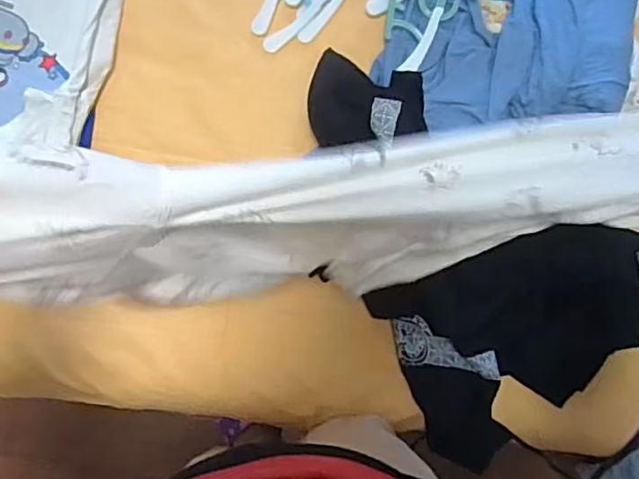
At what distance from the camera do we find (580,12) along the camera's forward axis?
769mm

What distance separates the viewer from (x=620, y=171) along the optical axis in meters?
0.417

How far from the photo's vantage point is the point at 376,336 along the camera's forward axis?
75.5cm

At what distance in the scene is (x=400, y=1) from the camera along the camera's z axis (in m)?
0.761

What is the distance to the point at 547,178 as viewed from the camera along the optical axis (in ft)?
1.340

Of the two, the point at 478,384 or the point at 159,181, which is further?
the point at 478,384

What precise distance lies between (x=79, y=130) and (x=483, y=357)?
554 mm

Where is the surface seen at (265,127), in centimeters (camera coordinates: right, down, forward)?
(-7.0, -14.6, 77.8)

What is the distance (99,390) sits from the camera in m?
0.745

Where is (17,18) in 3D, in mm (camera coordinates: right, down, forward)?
(-379, -277, 737)

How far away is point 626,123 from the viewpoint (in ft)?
1.492

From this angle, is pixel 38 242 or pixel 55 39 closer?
pixel 38 242

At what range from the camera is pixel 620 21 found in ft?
2.506

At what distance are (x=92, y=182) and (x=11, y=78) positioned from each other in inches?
20.10

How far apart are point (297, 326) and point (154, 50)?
396 millimetres

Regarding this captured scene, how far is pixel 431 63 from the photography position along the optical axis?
760 mm

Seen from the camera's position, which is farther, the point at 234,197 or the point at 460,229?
the point at 460,229

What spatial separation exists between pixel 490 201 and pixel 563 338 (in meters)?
0.427

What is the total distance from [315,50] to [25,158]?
1.733ft

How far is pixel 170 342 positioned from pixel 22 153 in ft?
1.557

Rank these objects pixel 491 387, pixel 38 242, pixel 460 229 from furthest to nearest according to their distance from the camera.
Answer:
1. pixel 491 387
2. pixel 460 229
3. pixel 38 242

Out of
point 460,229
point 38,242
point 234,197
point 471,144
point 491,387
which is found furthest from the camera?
point 491,387

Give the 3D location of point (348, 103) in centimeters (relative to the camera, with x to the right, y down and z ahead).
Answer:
(3.6, -17.5, 76.8)
